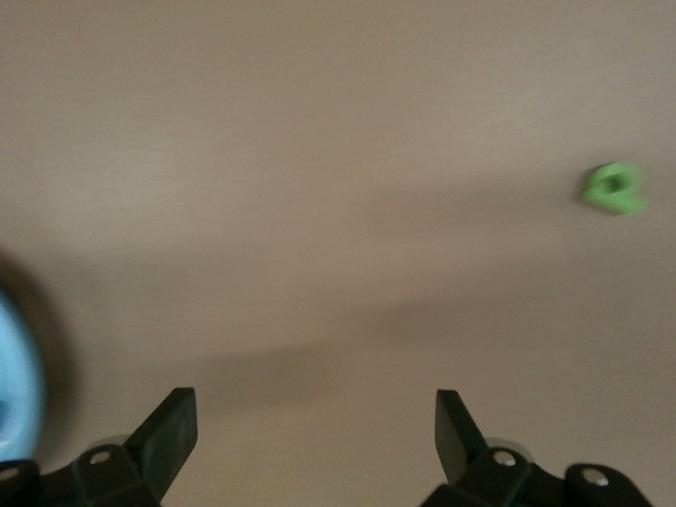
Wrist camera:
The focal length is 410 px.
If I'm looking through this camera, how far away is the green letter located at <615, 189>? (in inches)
9.5 in
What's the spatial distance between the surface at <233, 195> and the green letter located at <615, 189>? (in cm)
22.8 cm
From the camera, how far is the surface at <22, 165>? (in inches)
9.7 in
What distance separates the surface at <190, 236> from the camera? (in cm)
25.2 cm
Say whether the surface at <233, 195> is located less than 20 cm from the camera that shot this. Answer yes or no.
no
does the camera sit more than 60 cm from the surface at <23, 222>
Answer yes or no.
no
